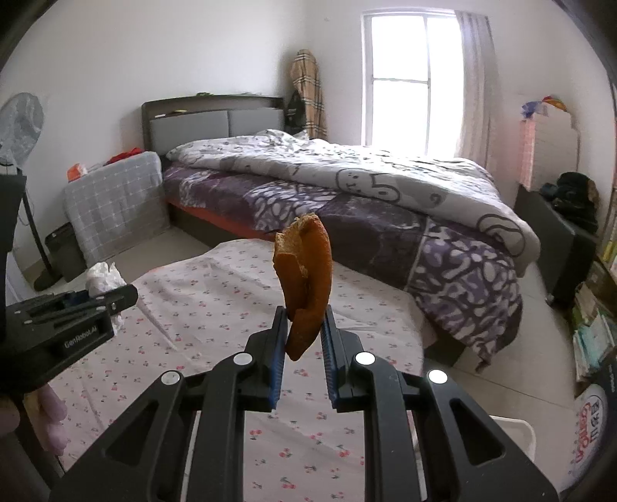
Tell me the distance from the viewpoint to the curled orange peel located at (307, 278). Tell me briefly.
I'd say 0.107 metres.
Depth of the spot at (99, 279) from the viewer? Tell me briefly.
That's 0.136 metres.
How much depth separates the spot at (388, 380) from the spot at (158, 87)? Tell me briefly.
1.184 metres behind.
